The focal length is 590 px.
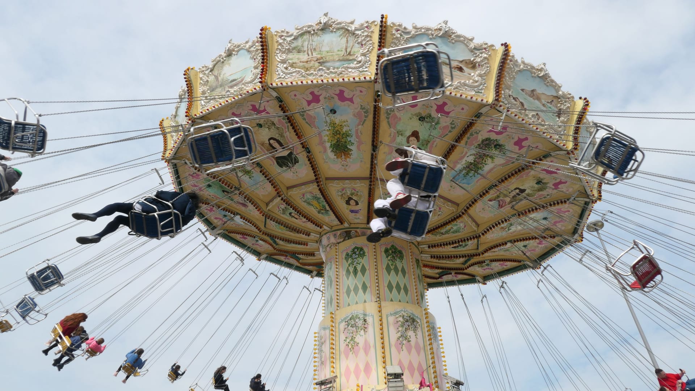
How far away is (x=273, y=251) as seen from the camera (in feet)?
50.3

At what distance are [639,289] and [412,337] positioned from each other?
4354 mm

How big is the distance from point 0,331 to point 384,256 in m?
7.59

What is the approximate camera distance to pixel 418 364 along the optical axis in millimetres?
11773

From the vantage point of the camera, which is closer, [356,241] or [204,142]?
[204,142]

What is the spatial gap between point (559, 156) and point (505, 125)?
59.8 inches

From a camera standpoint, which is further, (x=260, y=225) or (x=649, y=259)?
(x=260, y=225)

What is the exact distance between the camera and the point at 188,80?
435 inches

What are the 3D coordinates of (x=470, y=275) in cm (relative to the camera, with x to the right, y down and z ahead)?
(336, 219, 1606)

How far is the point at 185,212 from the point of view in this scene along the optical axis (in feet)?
33.6

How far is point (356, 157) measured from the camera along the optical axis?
38.5 ft

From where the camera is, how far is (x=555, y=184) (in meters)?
12.1

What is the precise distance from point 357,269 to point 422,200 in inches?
186

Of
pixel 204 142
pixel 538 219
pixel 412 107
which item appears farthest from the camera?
pixel 538 219

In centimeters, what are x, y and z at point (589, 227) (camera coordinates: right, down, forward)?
(557, 73, 1355)

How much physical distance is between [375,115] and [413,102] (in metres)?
2.89

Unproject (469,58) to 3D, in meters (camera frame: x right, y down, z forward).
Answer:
(2.09, -2.34, 10.08)

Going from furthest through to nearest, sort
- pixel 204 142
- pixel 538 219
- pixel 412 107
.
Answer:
pixel 538 219 > pixel 412 107 > pixel 204 142

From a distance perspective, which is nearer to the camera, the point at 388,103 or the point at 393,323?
the point at 388,103

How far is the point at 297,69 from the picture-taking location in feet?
32.9

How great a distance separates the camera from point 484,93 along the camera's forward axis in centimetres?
983

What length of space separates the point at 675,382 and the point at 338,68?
8341mm

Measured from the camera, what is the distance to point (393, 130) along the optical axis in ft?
35.9
